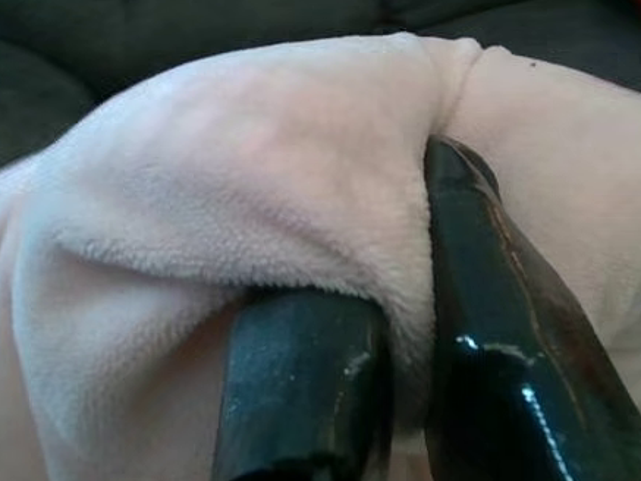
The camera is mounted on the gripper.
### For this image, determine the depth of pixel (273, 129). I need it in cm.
6.6

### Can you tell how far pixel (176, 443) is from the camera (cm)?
7.4

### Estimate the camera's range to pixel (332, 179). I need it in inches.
2.5

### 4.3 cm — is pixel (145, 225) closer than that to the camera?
no

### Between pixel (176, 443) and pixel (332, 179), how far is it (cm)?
3.8

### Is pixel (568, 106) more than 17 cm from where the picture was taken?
no

